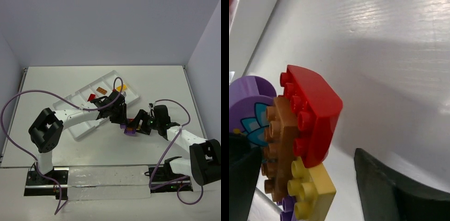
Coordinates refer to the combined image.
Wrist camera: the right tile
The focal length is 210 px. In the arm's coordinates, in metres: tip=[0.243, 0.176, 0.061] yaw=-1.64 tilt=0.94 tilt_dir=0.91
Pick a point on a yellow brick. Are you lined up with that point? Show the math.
Yellow brick: pixel (316, 198)
Going straight down, the gripper lands at: (351, 132)
Gap right in the picture ≈ 0.047 m, ignoring height (the point only appears left of the landing spot because of the viewpoint)
Gap up in the picture ≈ 0.008 m, ignoring height (the point only appears below the landing spot because of the viewpoint)
Picture right, in the arm's axes = (cos(yaw), sin(yaw)) = (cos(-1.64), sin(-1.64)) = (-0.069, -0.998)
Picture up, in the arm's axes = (-sin(yaw), cos(yaw)) = (0.998, -0.069)
Move = gap right · picture right + gap up · picture up = 0.047 · (-0.069, -0.998) + 0.008 · (0.998, -0.069) = (0.005, -0.047) m
New position = tip + move = (0.243, 0.176) + (0.005, -0.047) = (0.248, 0.129) m
Length of the move = √(0.005² + (-0.047)²) = 0.047 m
Lined up (within 0.02 m)? 0.047 ≥ 0.02, so no
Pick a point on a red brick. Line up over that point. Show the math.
Red brick: pixel (316, 113)
Going straight down, the gripper lands at: (351, 132)
Gap right in the picture ≈ 0.036 m, ignoring height (the point only appears left of the landing spot because of the viewpoint)
Gap up in the picture ≈ 0.044 m
Picture right, in the arm's axes = (cos(yaw), sin(yaw)) = (cos(-1.64), sin(-1.64)) = (-0.069, -0.998)
Picture up, in the arm's axes = (-sin(yaw), cos(yaw)) = (0.998, -0.069)
Move = gap right · picture right + gap up · picture up = 0.036 · (-0.069, -0.998) + 0.044 · (0.998, -0.069) = (0.041, -0.039) m
New position = tip + move = (0.243, 0.176) + (0.041, -0.039) = (0.284, 0.137) m
Length of the move = √(0.041² + (-0.039)²) = 0.057 m
Lined up before moving (within 0.02 m)? 0.057 ≥ 0.02, so no
